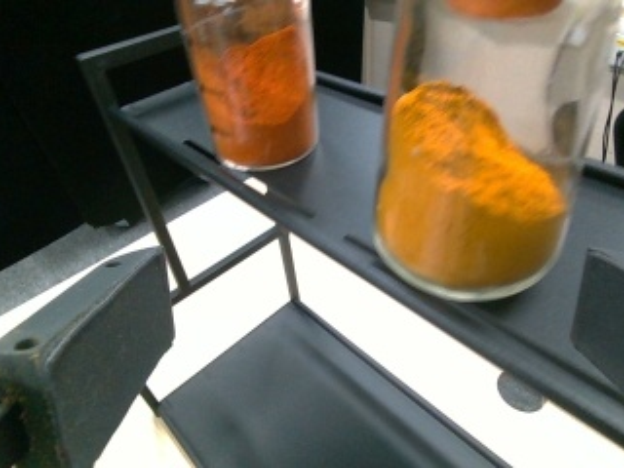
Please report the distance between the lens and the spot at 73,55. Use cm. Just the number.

117.5

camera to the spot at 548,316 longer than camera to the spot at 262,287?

No

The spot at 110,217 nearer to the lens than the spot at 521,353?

No

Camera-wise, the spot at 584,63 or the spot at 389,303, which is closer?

spot at 584,63

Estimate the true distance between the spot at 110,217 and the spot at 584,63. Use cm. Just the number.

159.8

